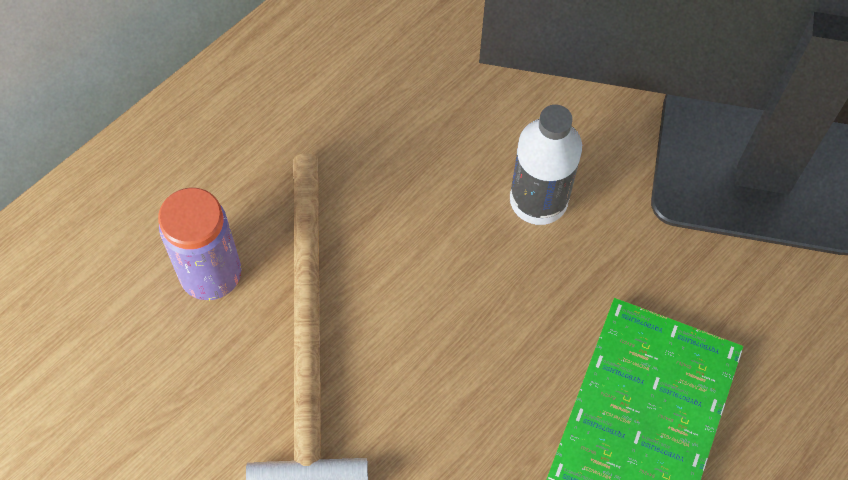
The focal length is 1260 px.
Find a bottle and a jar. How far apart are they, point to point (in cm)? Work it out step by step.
Bottle: at (545, 166), depth ≈ 117.5 cm
Jar: at (199, 243), depth ≈ 112.4 cm
Difference across the image ≈ 32.2 cm
Depth difference = 117.5 − 112.4 = 5.1 cm
Total distance = √(difference across the image² + depth difference²) = √(32.2² + 5.1²) = 32.6 cm
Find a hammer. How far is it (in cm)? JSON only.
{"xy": [307, 348], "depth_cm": 119.4}
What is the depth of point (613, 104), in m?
1.34
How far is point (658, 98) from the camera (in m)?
1.34
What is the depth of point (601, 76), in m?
1.21
